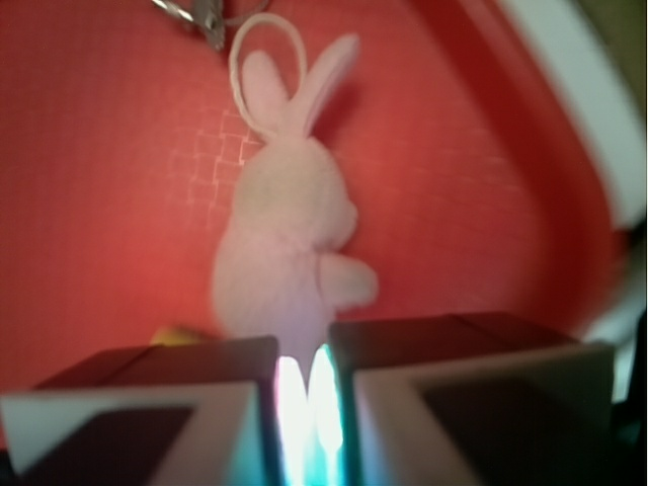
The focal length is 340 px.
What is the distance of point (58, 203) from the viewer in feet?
0.38

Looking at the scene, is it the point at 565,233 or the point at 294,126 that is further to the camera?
the point at 565,233

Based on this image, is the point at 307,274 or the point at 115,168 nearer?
the point at 307,274

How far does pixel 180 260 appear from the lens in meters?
0.12

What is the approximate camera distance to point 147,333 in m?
0.12

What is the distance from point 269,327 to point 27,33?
0.14 metres

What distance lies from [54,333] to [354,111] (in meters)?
0.14

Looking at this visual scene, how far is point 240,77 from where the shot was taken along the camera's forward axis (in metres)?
0.10

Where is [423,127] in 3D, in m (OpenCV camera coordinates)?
(0.038, -0.039, 0.107)

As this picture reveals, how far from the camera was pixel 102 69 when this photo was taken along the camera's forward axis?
10.9cm

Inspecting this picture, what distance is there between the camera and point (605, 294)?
0.10 metres

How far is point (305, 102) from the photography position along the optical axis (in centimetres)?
8.5

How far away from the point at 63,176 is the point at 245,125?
0.07 metres

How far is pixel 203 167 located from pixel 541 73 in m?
0.11

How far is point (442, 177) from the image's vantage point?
10.9 cm

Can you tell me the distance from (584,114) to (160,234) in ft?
0.51

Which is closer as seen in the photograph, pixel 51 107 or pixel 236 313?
pixel 236 313

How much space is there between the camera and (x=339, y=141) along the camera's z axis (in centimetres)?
10.9

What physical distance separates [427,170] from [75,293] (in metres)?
0.13

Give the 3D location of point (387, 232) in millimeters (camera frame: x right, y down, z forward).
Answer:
(27, -5, 113)

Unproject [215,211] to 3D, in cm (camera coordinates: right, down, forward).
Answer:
(-3.2, -1.3, 11.4)
